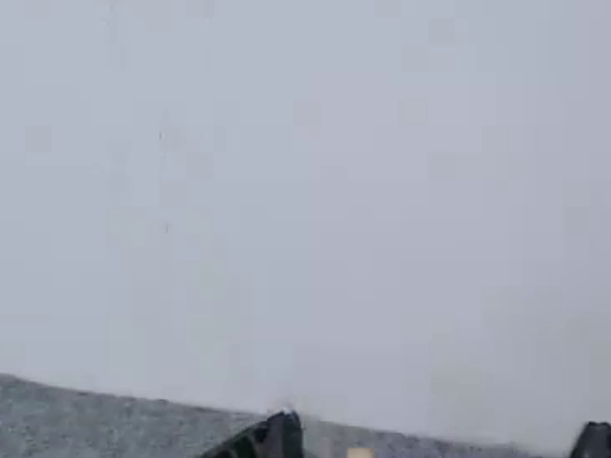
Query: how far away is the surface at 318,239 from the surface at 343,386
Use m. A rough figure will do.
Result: 0.11 m
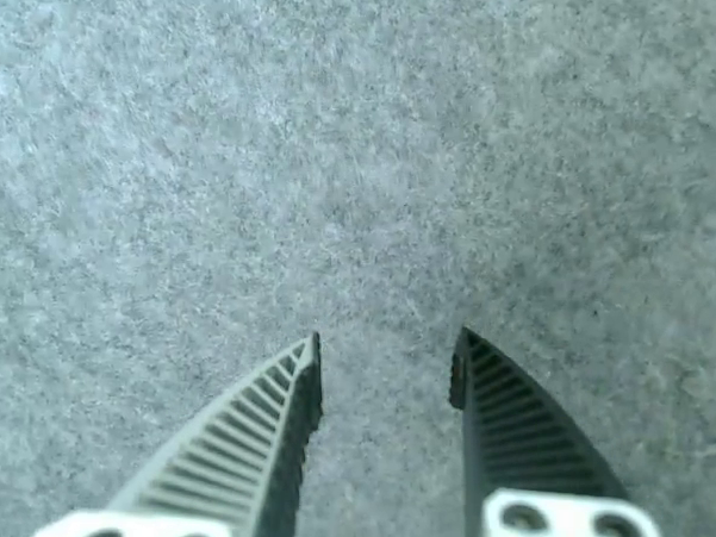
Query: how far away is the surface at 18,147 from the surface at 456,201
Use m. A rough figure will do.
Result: 0.16 m
